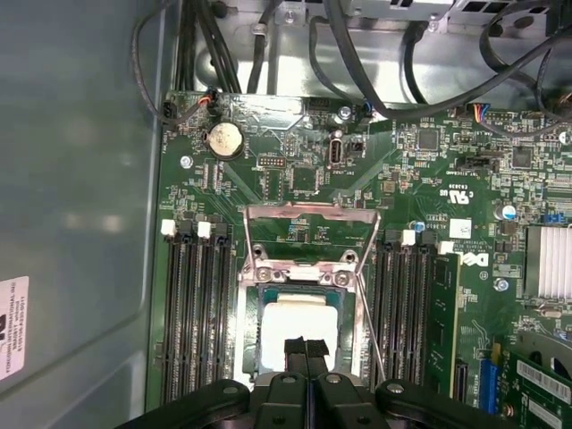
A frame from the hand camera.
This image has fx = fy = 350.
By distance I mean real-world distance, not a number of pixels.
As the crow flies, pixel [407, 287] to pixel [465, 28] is 175 mm.
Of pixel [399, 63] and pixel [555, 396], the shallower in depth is pixel [555, 396].
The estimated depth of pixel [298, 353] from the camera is 144 mm.
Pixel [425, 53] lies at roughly 231 mm from the camera.
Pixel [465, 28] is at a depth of 232 mm.
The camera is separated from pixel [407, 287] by 212 mm.
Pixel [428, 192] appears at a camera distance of 216 mm.
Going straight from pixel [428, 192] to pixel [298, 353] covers 131 mm.
